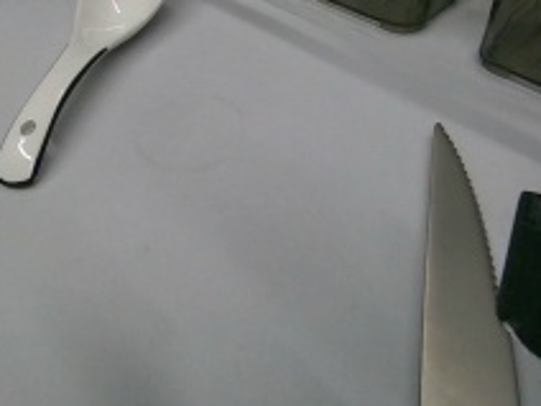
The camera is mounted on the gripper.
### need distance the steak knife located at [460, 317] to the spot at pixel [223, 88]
11.4 cm

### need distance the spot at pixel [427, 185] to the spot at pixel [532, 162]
3.3 cm

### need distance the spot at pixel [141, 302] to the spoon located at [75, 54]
11.1 cm

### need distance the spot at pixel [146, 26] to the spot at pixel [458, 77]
12.9 cm

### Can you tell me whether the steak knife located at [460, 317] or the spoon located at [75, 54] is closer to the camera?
the steak knife

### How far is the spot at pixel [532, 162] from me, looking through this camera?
18.5 cm

